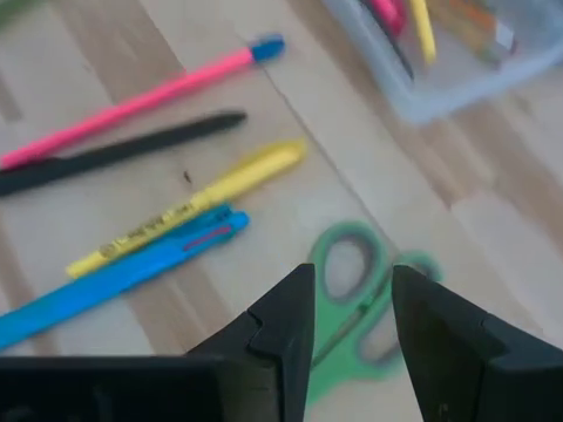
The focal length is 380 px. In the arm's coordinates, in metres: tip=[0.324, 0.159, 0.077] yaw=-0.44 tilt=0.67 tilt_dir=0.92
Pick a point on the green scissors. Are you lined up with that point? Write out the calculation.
Green scissors: pixel (350, 314)
Spot straight below the gripper: (310, 301)
Offset right in the image ≈ 0.020 m
Offset up in the image ≈ -0.007 m
Image right, in the arm's axes = (cos(yaw), sin(yaw)) = (cos(-0.44), sin(-0.44)) = (0.905, -0.426)
Image up, in the arm's axes = (-sin(yaw), cos(yaw)) = (0.426, 0.905)
Move = offset right · image right + offset up · image up = 0.020 · (0.905, -0.426) + (-0.007) · (0.426, 0.905) = (0.015, -0.015) m
New position = tip + move = (0.324, 0.159) + (0.015, -0.015) = (0.339, 0.144) m
Length of the move = √(0.015² + (-0.015)²) = 0.021 m
Lined up (within 0.02 m)? 0.021 ≥ 0.02, so no
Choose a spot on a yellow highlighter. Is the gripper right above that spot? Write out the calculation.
Yellow highlighter: pixel (283, 154)
Spot straight below the gripper: (310, 301)
Offset right in the image ≈ -0.016 m
Offset up in the image ≈ 0.080 m
Image right, in the arm's axes = (cos(yaw), sin(yaw)) = (cos(-0.44), sin(-0.44)) = (0.905, -0.426)
Image up, in the arm's axes = (-sin(yaw), cos(yaw)) = (0.426, 0.905)
Move = offset right · image right + offset up · image up = -0.016 · (0.905, -0.426) + 0.080 · (0.426, 0.905) = (0.020, 0.079) m
New position = tip + move = (0.324, 0.159) + (0.020, 0.079) = (0.344, 0.238) m
Length of the move = √(0.020² + 0.079²) = 0.081 m
Lined up (within 0.02 m)? 0.081 ≥ 0.02, so no
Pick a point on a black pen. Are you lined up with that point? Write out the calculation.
Black pen: pixel (6, 182)
Spot straight below the gripper: (310, 301)
Offset right in the image ≈ -0.153 m
Offset up in the image ≈ 0.055 m
Image right, in the arm's axes = (cos(yaw), sin(yaw)) = (cos(-0.44), sin(-0.44)) = (0.905, -0.426)
Image up, in the arm's axes = (-sin(yaw), cos(yaw)) = (0.426, 0.905)
Move = offset right · image right + offset up · image up = -0.153 · (0.905, -0.426) + 0.055 · (0.426, 0.905) = (-0.115, 0.115) m
New position = tip + move = (0.324, 0.159) + (-0.115, 0.115) = (0.209, 0.274) m
Length of the move = √((-0.115)² + 0.115²) = 0.163 m
Lined up (within 0.02 m)? 0.163 ≥ 0.02, so no
